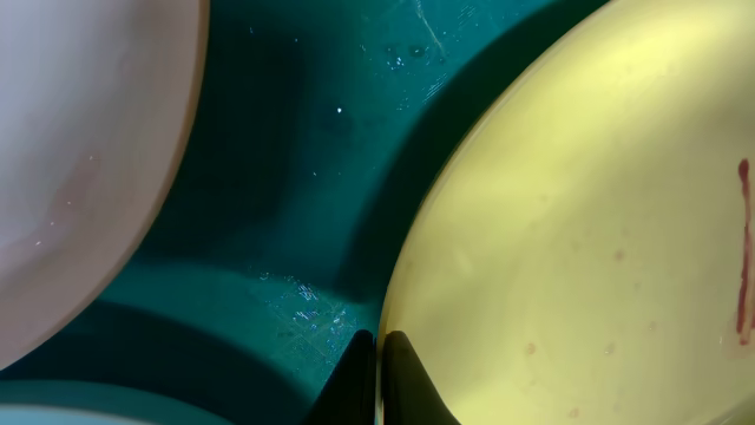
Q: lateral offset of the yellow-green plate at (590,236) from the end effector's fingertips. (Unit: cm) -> right 6.1cm
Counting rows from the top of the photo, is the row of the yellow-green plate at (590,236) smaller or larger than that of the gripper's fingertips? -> smaller
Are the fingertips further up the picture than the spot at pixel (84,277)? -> no
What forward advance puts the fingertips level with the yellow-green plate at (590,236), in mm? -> 24mm
